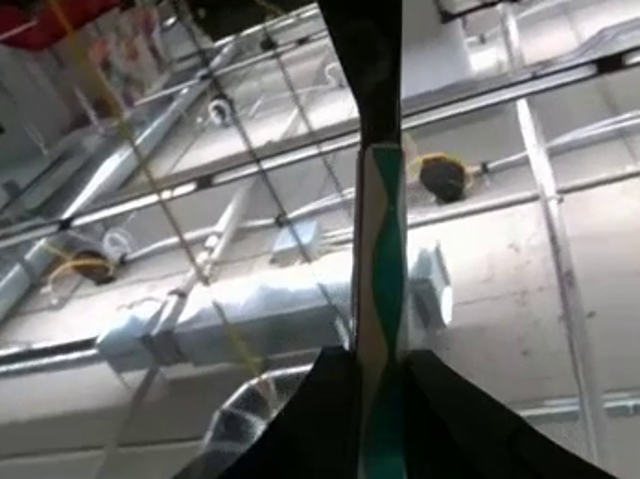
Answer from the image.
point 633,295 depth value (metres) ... 2.81
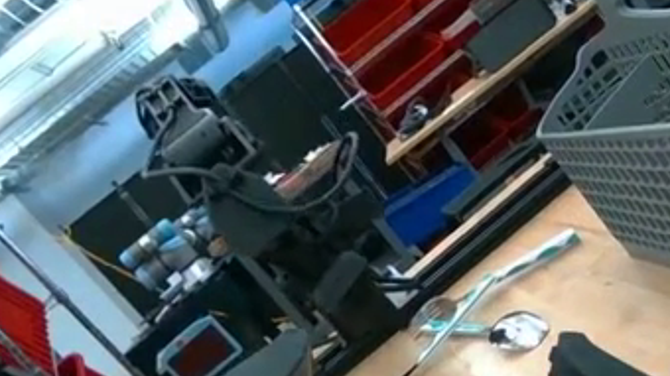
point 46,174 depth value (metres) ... 4.97
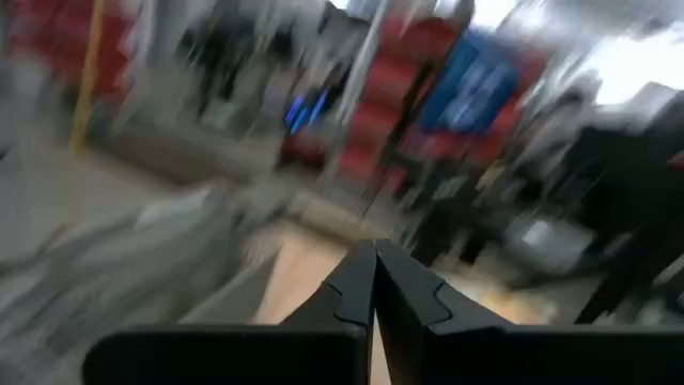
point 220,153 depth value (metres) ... 3.34
